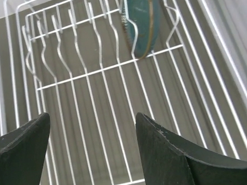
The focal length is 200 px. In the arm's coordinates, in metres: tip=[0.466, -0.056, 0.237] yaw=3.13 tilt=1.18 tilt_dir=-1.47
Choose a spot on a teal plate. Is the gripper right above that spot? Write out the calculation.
Teal plate: pixel (140, 11)
Spot straight below the gripper: (123, 136)
Offset right in the picture ~ 0.040 m
Offset up in the picture ~ 0.183 m
Picture right, in the arm's axes = (cos(yaw), sin(yaw)) = (cos(3.13), sin(3.13)) = (-1.000, 0.012)
Picture up, in the arm's axes = (-sin(yaw), cos(yaw)) = (-0.012, -1.000)
Move = offset right * picture right + offset up * picture up = 0.040 * (-1.000, 0.012) + 0.183 * (-0.012, -1.000) = (-0.042, -0.183) m
Goal = tip + move = (0.466, -0.056) + (-0.042, -0.183) = (0.424, -0.239) m
Distance to move = sqrt((-0.042)**2 + (-0.183)**2) = 0.188 m
Lined up (within 0.02 m)? 0.188 >= 0.02, so no
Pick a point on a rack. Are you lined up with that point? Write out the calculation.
Rack: pixel (88, 83)
Spot straight below the gripper: (123, 136)
Offset right in the picture ~ -0.063 m
Offset up in the picture ~ 0.096 m
Picture right, in the arm's axes = (cos(yaw), sin(yaw)) = (cos(3.13), sin(3.13)) = (-1.000, 0.012)
Picture up, in the arm's axes = (-sin(yaw), cos(yaw)) = (-0.012, -1.000)
Move = offset right * picture right + offset up * picture up = -0.063 * (-1.000, 0.012) + 0.096 * (-0.012, -1.000) = (0.062, -0.097) m
Goal = tip + move = (0.466, -0.056) + (0.062, -0.097) = (0.528, -0.153) m
Distance to move = sqrt(0.062**2 + (-0.097)**2) = 0.115 m
Lined up (within 0.02 m)? 0.115 >= 0.02, so no
